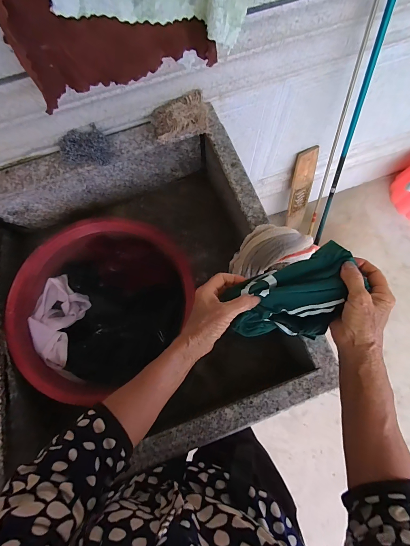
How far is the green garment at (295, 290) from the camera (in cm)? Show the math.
Opposite edges: (237, 317), (354, 262)
True size ≈ 18.2 cm
Size in pixels = √((354 - 237)² + (317 - 262)²) = 129 px
Focal length ≈ 280 px
Distance from the camera = focal length · true size / size in pixels = 280 · 18.2 / 129 = 39.5 cm
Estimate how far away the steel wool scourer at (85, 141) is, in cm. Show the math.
Opposite edges: (58, 144), (110, 144)
True size ≈ 10.2 cm
Size in pixels = 110 - 58 = 52 px
Distance from the camera = focal length · true size / size in pixels = 280 · 10.2 / 52 = 54.9 cm
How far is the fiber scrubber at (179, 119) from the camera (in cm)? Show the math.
Opposite edges: (152, 125), (208, 107)
True size ≈ 11.5 cm
Size in pixels = √((208 - 152)² + (125 - 107)²) = 59 px
Distance from the camera = focal length · true size / size in pixels = 280 · 11.5 / 59 = 54.6 cm
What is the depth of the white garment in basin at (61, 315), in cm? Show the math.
Opposite edges: (67, 277), (36, 351)
True size ≈ 17.1 cm
Size in pixels = √((67 - 36)² + (351 - 277)²) = 80 px
Distance from the camera = focal length · true size / size in pixels = 280 · 17.1 / 80 = 59.9 cm
